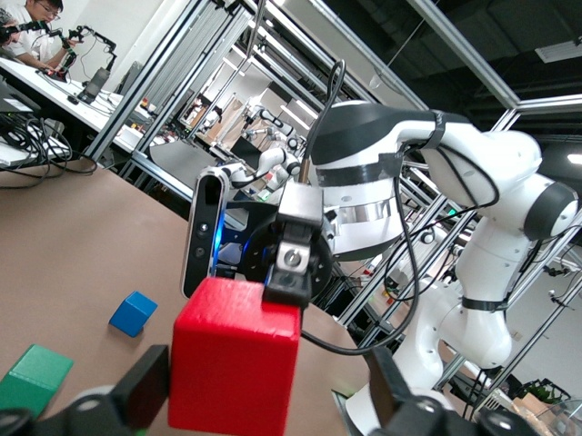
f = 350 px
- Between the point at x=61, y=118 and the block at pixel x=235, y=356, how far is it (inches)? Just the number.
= 88.2
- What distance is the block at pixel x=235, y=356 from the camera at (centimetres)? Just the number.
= 14.4
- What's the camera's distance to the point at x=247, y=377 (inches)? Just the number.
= 5.7
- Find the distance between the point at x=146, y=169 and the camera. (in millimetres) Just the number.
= 1849
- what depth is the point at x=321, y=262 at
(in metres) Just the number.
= 0.269
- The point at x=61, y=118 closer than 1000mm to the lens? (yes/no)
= No
